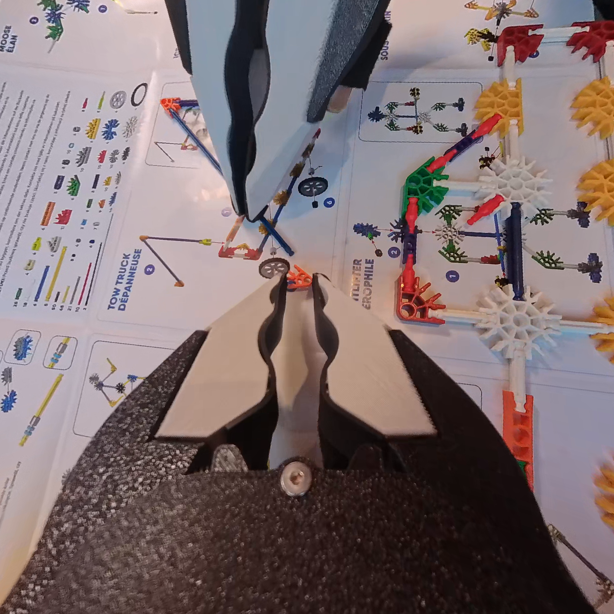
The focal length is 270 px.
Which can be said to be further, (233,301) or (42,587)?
(233,301)

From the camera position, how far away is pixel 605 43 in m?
0.161

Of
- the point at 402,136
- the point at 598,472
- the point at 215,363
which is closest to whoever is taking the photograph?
the point at 215,363

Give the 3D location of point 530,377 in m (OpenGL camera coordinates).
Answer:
(0.110, -0.035, -0.136)

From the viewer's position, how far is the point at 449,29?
0.182 metres

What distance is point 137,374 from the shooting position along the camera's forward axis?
0.503 feet

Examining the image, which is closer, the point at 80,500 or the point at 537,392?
the point at 80,500

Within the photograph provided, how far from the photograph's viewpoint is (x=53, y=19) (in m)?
0.216

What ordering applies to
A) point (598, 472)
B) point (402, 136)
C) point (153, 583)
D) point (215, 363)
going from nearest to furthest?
point (153, 583)
point (215, 363)
point (598, 472)
point (402, 136)

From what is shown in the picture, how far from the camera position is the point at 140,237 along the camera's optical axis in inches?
6.78

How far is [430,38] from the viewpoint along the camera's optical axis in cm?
18.2

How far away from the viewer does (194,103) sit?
0.188m

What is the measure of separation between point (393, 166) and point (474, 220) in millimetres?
57

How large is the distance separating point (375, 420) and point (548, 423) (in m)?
0.120

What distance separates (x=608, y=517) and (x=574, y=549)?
0.066ft

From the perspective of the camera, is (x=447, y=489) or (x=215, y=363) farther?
(x=215, y=363)

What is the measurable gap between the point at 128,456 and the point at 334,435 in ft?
0.163

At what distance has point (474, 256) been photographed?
0.151m

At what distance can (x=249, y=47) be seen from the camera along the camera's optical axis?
0.116m

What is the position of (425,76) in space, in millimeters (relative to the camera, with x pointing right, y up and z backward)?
(77, 150, -177)

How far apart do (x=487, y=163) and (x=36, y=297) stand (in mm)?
287

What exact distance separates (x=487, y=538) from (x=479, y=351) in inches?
4.45

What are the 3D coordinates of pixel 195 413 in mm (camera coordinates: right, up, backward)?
(-28, -27, -68)
